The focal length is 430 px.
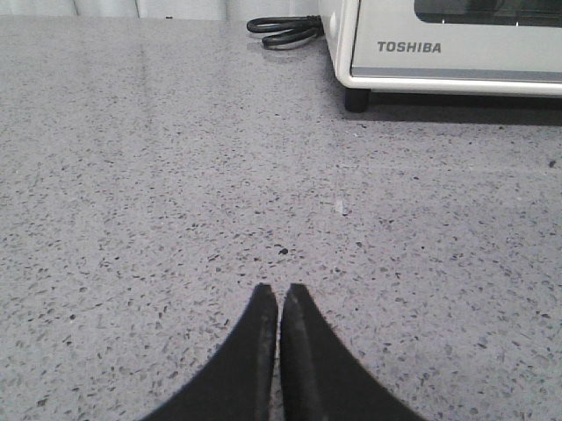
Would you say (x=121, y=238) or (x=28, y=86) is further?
(x=28, y=86)

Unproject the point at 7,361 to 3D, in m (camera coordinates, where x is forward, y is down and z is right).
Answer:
(0.150, 0.058, -0.094)

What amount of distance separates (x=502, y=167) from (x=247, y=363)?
0.234 m

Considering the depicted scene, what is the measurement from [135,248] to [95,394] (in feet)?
0.227

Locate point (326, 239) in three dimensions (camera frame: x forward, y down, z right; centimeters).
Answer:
(20.4, 2.2, 2.1)

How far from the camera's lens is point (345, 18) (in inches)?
10.76

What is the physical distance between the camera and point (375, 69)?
28.2cm

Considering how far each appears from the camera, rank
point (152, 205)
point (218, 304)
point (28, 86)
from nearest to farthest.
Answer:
point (218, 304) → point (152, 205) → point (28, 86)

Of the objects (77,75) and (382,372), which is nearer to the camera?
(382,372)

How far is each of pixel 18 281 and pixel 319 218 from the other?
0.134m

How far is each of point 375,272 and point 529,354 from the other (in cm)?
6.2

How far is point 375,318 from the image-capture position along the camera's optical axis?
167 mm

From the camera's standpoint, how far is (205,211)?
0.221 meters

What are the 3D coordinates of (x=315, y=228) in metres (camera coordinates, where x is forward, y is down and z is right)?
(0.211, 0.017, 0.017)

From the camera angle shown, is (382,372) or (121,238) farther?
(121,238)

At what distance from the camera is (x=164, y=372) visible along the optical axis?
14.8cm

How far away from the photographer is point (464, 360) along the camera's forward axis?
0.503 ft

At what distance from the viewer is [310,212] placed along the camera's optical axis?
22.1 cm

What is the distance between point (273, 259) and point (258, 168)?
0.252ft

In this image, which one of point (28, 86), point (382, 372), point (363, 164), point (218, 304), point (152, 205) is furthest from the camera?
point (28, 86)

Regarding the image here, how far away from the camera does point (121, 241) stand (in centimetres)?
20.1

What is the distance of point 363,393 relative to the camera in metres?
0.067

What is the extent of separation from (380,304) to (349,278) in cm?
1.8
